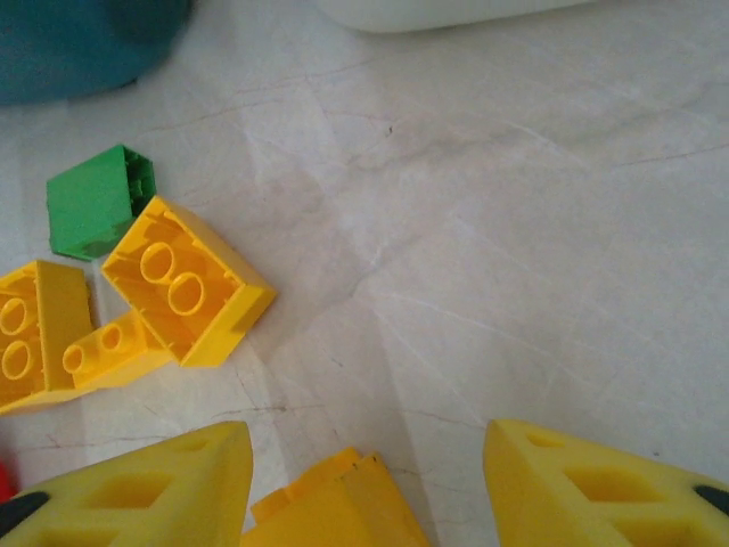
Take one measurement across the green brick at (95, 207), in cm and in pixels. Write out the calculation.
Physical size ≈ 4.2 cm
Edge pixels: (50, 230), (153, 178)
Size in the image = √((153 − 50)² + (230 − 178)²) = 115 px
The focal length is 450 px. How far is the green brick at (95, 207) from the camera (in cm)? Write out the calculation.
Depth = focal length × physical size / size in the image = 450 × 4.2 / 115 = 16.4 cm
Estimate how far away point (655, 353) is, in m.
0.113
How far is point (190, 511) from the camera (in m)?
0.063
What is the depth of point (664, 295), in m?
0.115
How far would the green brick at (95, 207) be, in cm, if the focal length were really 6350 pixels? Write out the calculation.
Depth = focal length × physical size / size in the image = 6350 × 4.2 / 115 = 231.9 cm
